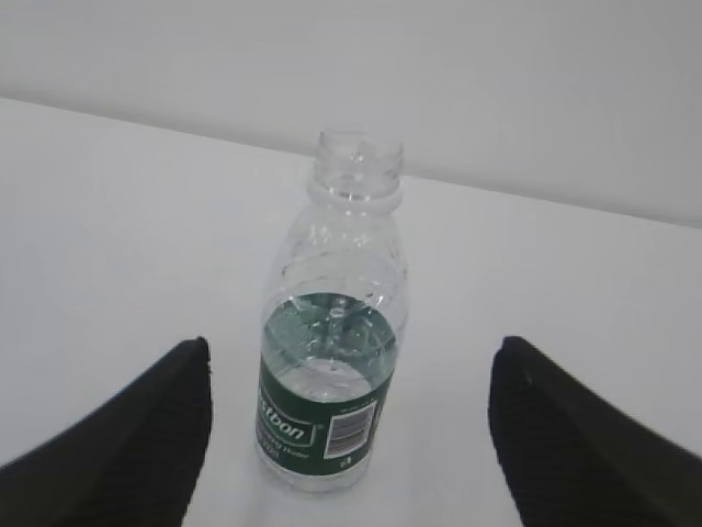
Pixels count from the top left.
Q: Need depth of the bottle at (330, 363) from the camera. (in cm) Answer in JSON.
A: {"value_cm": 20.0}
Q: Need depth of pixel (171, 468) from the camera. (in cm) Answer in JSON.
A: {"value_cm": 9.5}
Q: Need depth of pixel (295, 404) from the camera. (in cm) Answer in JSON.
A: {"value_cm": 21.0}
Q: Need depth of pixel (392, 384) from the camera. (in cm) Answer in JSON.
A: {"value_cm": 31.6}
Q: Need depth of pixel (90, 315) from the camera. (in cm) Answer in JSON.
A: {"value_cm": 32.9}
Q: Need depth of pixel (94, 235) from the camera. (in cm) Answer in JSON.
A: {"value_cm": 38.9}
